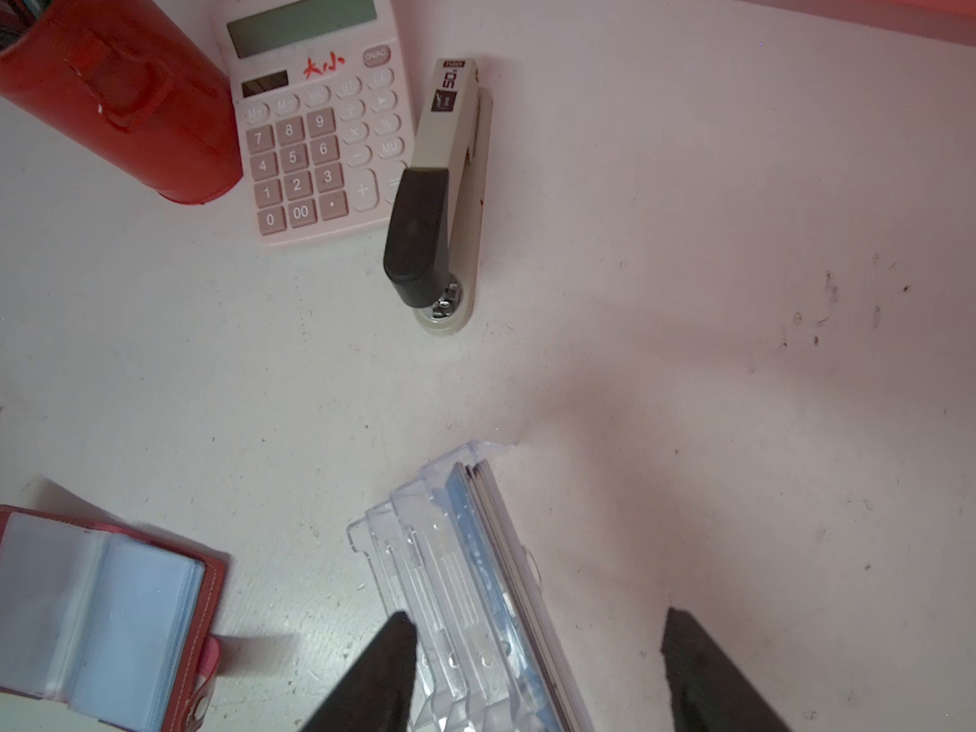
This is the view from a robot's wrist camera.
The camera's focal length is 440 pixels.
The straight-line distance between the gripper tips and the red pen cup near (105, 69) is 323 millimetres.
